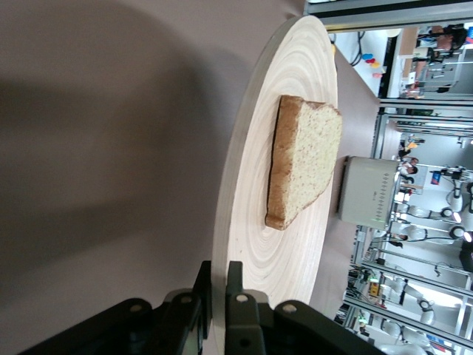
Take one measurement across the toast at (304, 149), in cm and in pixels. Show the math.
True size ≈ 10.9 cm
Opposite edges: (292, 221), (313, 101)
Apparent size = sqrt((313 - 292)^2 + (221 - 101)^2) = 122 px
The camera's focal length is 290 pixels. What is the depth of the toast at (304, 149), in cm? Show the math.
Depth = focal length * true size / apparent size = 290 * 10.9 / 122 = 25.9 cm
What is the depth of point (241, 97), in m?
0.38
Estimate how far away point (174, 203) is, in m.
0.30
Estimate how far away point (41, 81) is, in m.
0.18
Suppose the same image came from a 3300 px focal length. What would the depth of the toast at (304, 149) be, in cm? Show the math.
Depth = focal length * true size / apparent size = 3300 * 10.9 / 122 = 294.8 cm
